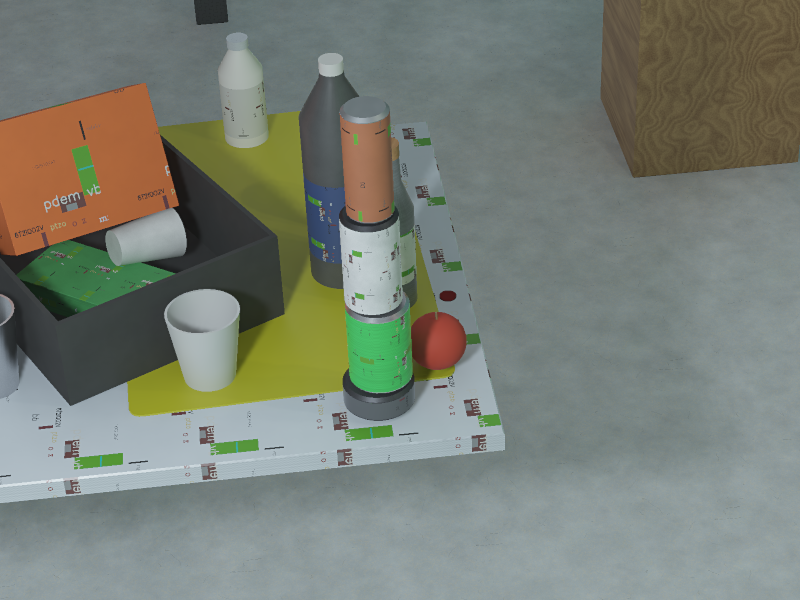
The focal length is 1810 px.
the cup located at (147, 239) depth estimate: 7.5 ft.
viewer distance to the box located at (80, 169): 7.4 ft.
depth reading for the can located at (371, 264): 6.5 ft.
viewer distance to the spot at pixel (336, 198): 7.4 ft.
